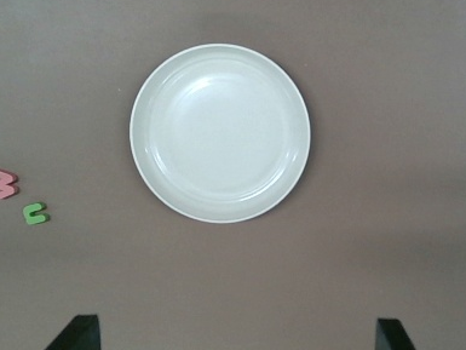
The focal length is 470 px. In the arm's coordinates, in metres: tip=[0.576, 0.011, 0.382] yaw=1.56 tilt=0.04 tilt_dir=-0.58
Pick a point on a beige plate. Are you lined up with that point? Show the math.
Beige plate: at (219, 133)
Where the gripper would land: (267, 161)
Gap right in the image ≈ -0.054 m
Gap up in the image ≈ 0.031 m
Image right, in the arm's axes = (cos(yaw), sin(yaw)) = (cos(1.56), sin(1.56)) = (0.011, 1.000)
Image up, in the arm's axes = (-sin(yaw), cos(yaw)) = (-1.000, 0.011)
Move = gap right · image right + gap up · image up = -0.054 · (0.011, 1.000) + 0.031 · (-1.000, 0.011) = (-0.032, -0.054) m
New position = tip + move = (0.576, 0.011) + (-0.032, -0.054) = (0.544, -0.043) m
Length of the move = √((-0.032)² + (-0.054)²) = 0.063 m
Lined up (within 0.02 m)? 0.063 ≥ 0.02, so no
